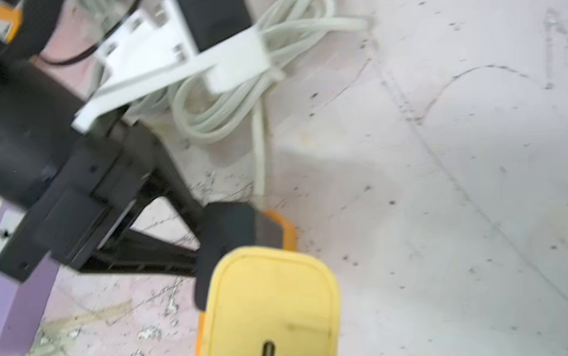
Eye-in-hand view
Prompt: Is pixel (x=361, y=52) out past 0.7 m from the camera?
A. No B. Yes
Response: A

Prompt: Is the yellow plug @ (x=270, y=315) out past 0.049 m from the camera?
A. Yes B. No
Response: A

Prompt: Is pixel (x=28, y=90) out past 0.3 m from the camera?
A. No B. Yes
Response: A

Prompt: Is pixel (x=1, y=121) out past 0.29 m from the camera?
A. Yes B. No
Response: B

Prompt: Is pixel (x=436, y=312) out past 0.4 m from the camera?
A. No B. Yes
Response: A

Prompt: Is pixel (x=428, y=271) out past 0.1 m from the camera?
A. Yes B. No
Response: A

